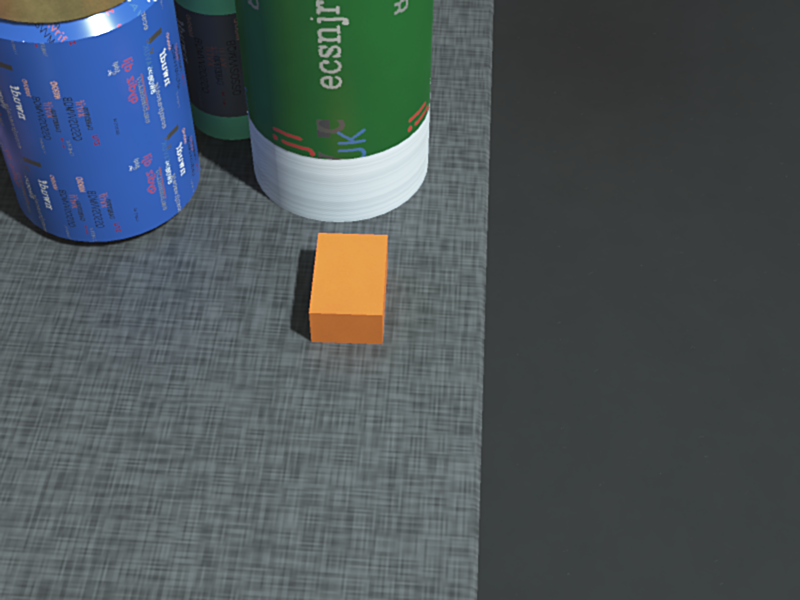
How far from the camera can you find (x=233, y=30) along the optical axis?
56.0cm

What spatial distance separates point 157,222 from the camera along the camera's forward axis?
1.830 ft

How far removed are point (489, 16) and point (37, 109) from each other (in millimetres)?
289

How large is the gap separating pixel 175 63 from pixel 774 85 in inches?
53.78

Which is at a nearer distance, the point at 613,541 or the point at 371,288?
the point at 371,288

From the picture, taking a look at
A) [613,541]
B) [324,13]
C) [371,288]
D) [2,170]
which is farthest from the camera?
[613,541]

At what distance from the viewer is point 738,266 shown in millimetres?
1472

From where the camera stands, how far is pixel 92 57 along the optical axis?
478mm

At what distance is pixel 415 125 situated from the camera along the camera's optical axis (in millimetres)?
551

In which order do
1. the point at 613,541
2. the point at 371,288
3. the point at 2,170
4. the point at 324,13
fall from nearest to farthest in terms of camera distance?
the point at 324,13 → the point at 371,288 → the point at 2,170 → the point at 613,541

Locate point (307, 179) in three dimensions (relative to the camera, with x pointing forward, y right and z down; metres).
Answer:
(0.553, -0.043, -0.056)

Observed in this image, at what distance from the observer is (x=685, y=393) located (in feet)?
4.40

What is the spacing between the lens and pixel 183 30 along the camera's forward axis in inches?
22.40

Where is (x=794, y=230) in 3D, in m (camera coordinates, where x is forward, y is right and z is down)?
(1.515, 0.505, -0.089)

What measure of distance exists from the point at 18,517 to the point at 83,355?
8.2 centimetres

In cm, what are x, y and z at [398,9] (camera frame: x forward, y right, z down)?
(49.2, -0.1, -12.1)

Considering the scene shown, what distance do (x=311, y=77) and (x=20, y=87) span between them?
12.0 cm

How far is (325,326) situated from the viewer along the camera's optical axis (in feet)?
1.68

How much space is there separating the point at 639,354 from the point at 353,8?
96.3cm

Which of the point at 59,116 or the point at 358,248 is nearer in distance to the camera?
the point at 59,116

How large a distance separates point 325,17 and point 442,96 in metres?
0.16

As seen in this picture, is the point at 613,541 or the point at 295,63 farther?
the point at 613,541

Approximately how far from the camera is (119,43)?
0.48 metres
